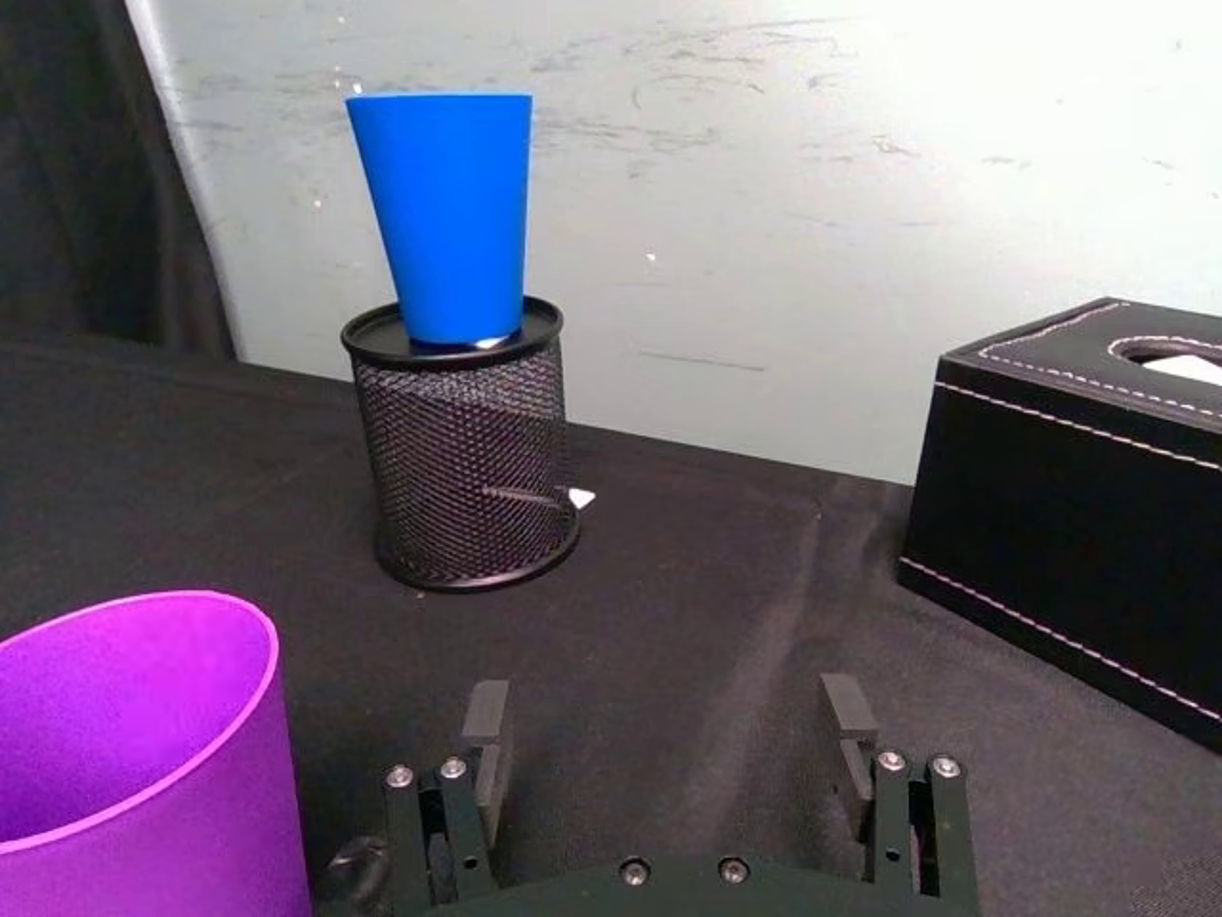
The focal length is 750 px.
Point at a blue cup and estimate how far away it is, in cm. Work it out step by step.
Location: (443, 157)
Opposite edges: (379, 218), (526, 218)
Span in the image = 526 - 379 = 147 px
Real span ≈ 5.0 cm
Depth = focal length × real span / span in the image = 750 × 5.0 / 147 = 25.5 cm
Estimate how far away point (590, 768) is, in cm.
21.9
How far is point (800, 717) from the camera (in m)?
0.236
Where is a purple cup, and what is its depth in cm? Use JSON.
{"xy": [149, 797], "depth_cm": 11.1}
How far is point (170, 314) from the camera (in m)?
0.913
